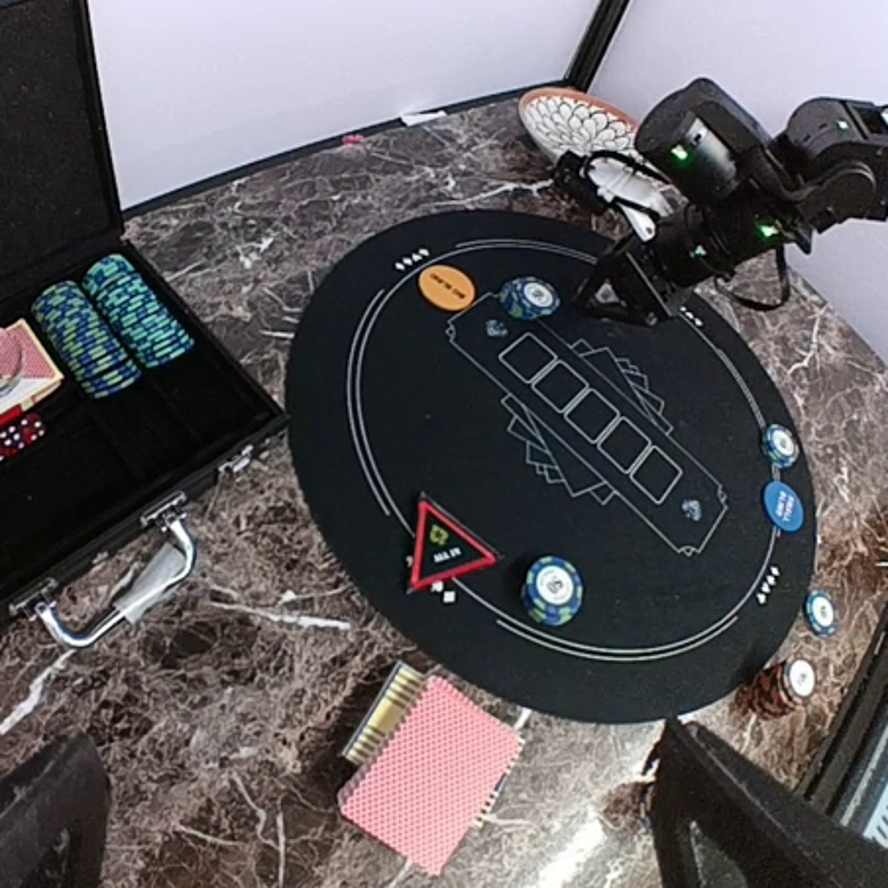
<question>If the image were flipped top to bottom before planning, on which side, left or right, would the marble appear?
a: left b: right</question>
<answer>a</answer>
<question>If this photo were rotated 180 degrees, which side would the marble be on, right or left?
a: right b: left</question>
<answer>a</answer>
